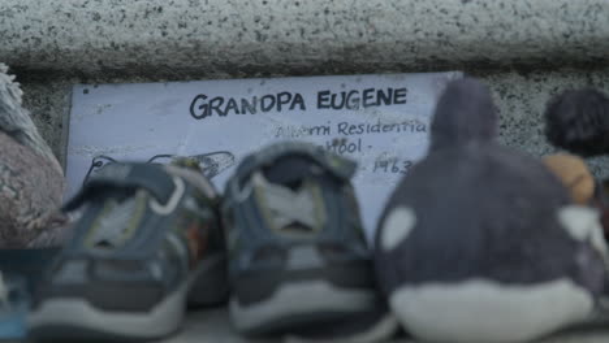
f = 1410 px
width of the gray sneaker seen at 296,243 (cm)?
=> roughly 6.6 centimetres
